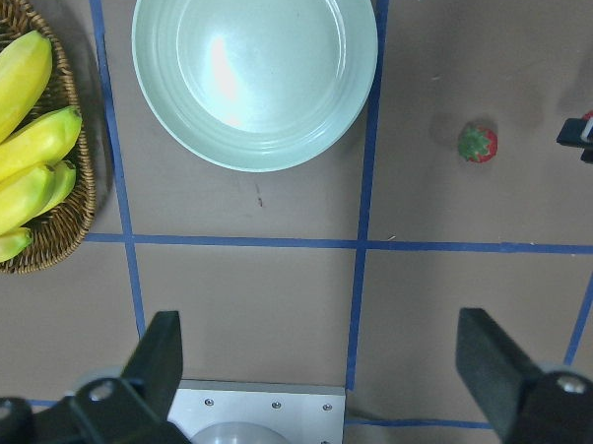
Q1. In a straight line, how far is the strawberry @ 478,139 from the fingertips, in mm? A rough figure will do.
A1. Approx. 290 millimeters

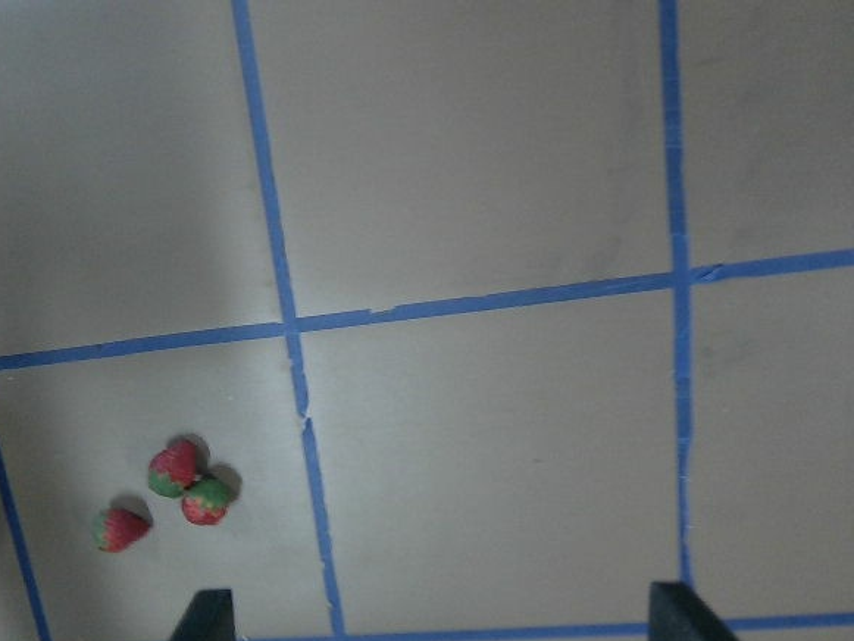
Q2. In a straight line, how far is the strawberry @ 116,528 from the fingertips, in mm? A rough figure will do.
A2. Approx. 375 millimeters

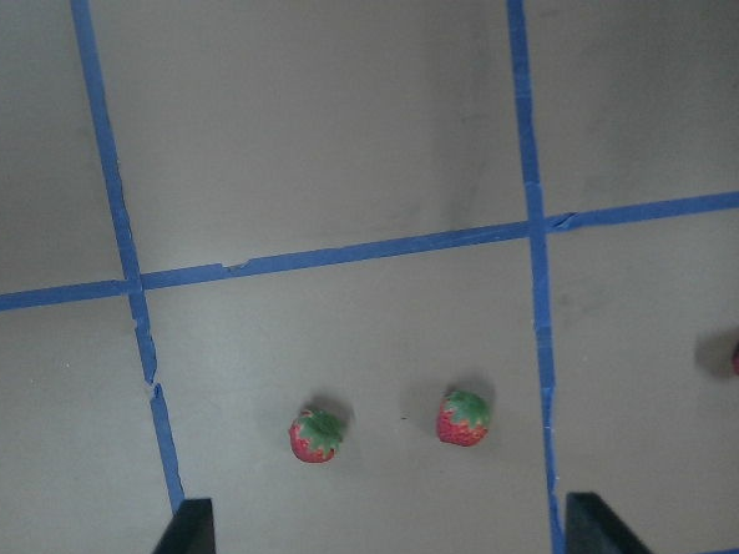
Q3. In a straight line, how far is the strawberry @ 462,418 from the fingertips, in mm? A rough figure will do.
A3. Approx. 187 millimeters

